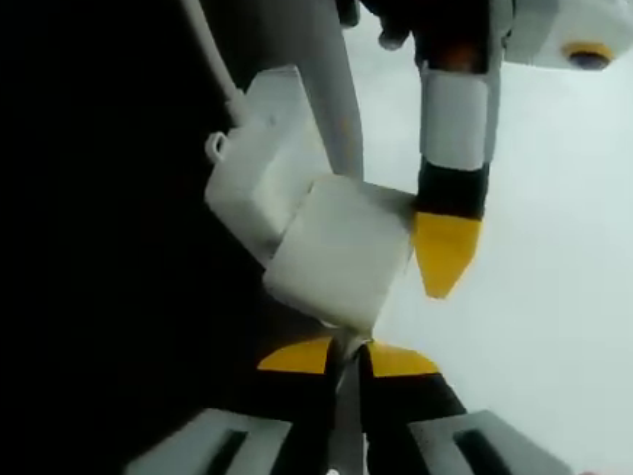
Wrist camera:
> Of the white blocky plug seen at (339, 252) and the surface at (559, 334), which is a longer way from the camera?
The surface at (559, 334).
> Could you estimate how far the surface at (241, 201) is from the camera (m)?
0.119 m.
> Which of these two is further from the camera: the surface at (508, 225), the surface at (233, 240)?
The surface at (508, 225).
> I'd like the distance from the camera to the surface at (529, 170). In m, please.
0.609 m.
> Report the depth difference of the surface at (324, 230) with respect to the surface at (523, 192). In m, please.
-0.460 m.
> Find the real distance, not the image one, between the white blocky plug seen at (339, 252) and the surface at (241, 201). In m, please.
0.044 m.
